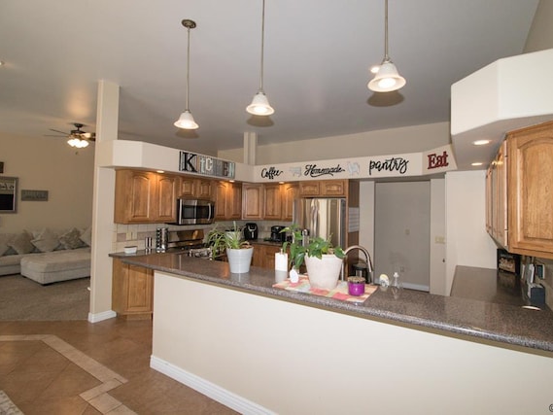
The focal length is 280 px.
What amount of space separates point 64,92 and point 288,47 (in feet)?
11.4

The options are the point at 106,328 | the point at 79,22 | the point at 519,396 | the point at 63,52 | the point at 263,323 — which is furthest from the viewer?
the point at 106,328

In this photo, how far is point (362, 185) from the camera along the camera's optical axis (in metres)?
5.85

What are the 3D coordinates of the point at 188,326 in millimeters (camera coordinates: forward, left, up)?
(2539, 803, -1078)

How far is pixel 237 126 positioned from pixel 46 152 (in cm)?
527

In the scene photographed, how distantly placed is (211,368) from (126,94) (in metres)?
3.86

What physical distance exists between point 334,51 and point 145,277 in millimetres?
3801

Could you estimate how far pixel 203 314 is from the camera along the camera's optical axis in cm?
244

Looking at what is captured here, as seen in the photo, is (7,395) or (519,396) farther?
(7,395)

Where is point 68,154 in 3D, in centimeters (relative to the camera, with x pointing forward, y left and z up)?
(747, 554, 142)

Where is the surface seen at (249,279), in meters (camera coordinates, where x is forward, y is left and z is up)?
(2.02, 0.20, -0.52)

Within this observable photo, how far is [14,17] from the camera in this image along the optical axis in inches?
97.5

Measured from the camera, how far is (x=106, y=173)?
3.89 meters

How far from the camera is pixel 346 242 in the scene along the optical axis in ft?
16.7

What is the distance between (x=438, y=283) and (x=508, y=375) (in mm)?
4235

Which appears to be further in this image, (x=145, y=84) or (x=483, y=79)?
(x=145, y=84)

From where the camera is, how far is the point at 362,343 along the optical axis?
1719 millimetres

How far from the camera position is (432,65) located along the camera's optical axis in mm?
3057

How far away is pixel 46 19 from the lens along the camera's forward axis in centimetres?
250

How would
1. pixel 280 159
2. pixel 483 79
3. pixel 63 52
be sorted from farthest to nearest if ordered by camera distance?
pixel 280 159 → pixel 63 52 → pixel 483 79

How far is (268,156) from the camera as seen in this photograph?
705 cm

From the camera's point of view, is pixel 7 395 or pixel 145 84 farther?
pixel 145 84

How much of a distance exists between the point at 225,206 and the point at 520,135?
189 inches
